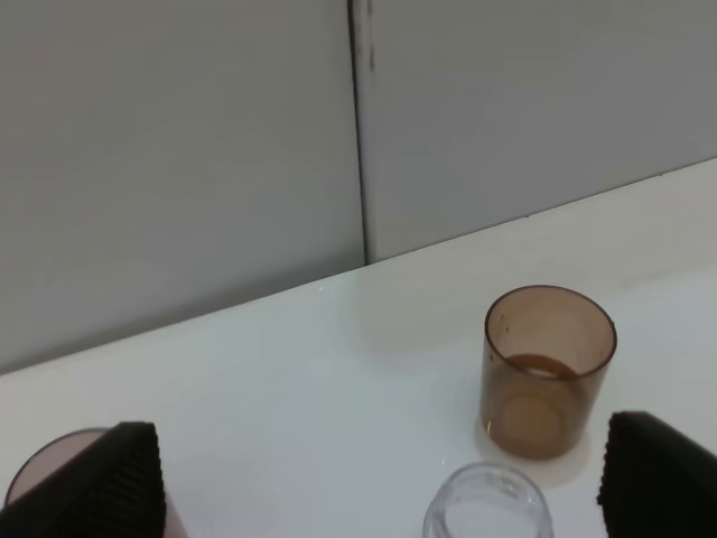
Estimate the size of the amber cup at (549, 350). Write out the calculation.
True span ≈ 9.8 cm
Opposite edges: (543, 458), (553, 286)
Span in the image = √((553 − 543)² + (458 − 286)²) = 172 px
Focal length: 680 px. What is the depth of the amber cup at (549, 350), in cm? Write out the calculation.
Distance from the camera = focal length × true span / span in the image = 680 × 9.8 / 172 = 38.7 cm
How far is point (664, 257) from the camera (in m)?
0.527
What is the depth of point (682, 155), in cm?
62.1
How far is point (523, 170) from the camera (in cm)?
56.1
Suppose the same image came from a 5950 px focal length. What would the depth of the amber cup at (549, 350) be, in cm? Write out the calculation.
Distance from the camera = focal length × true span / span in the image = 5950 × 9.8 / 172 = 339.0 cm
